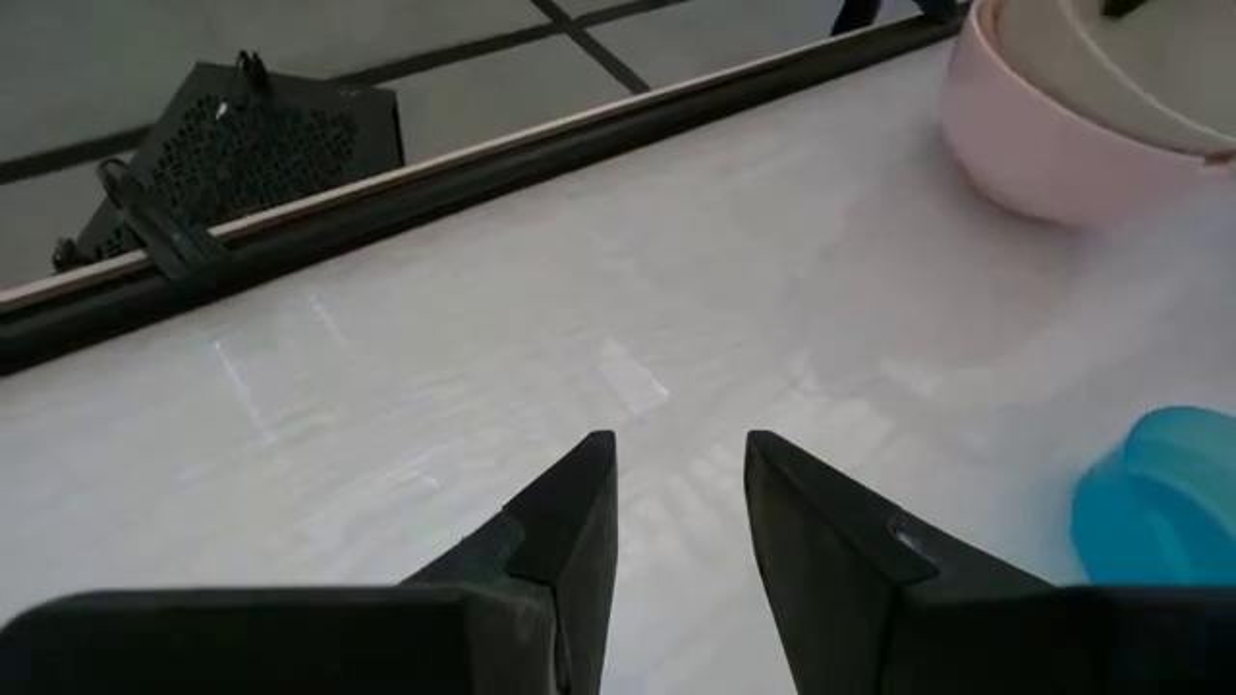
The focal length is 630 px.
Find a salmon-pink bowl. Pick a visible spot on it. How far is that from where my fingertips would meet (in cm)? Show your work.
Where the fingertips would meet: pixel (681, 462), depth ≈ 11.0 cm
Salmon-pink bowl: pixel (1057, 166), depth ≈ 37.7 cm
Ahead = object depth - fingertip depth = 37.7 - 11.0 = 26.7 cm
Right of the fingertips ≈ 25.4 cm
Down from the fingertips ≈ -13.3 cm
Distance = √(ahead² + right² + down²) = √(26.7² + 25.4² + (-13.3)²) = 39.2 cm
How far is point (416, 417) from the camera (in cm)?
28.5
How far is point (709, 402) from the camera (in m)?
0.319
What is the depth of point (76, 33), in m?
1.455
